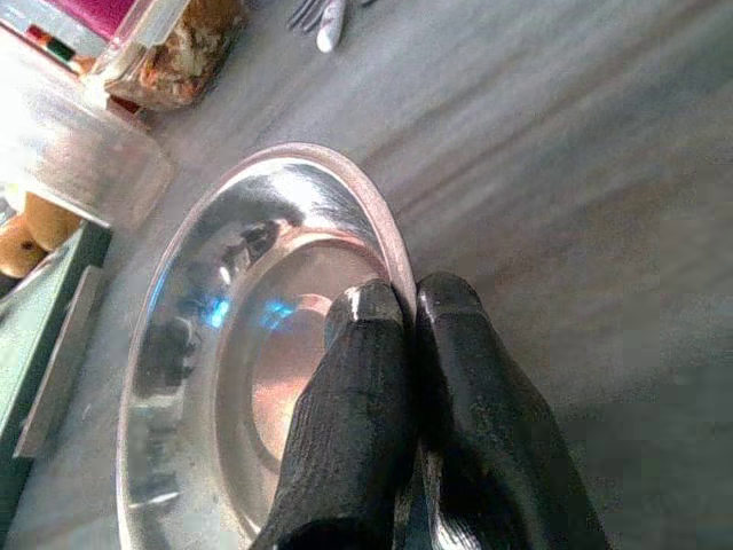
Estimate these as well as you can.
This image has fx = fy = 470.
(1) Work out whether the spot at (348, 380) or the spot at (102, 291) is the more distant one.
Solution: The spot at (102, 291).
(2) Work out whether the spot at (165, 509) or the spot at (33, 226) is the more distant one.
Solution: The spot at (33, 226).
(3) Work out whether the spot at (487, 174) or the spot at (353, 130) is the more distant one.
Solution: The spot at (353, 130).
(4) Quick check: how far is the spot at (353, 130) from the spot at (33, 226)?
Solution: 430 mm.
